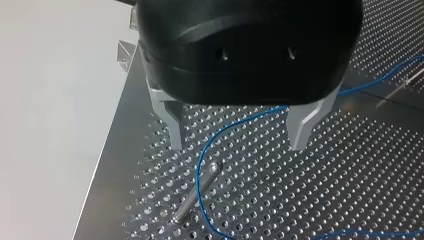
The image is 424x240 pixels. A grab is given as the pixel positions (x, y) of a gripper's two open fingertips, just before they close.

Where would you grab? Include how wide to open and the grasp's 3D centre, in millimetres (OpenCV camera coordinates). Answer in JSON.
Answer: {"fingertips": [[201, 166], [211, 196]], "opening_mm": 29, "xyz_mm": [-8, 46, 271]}

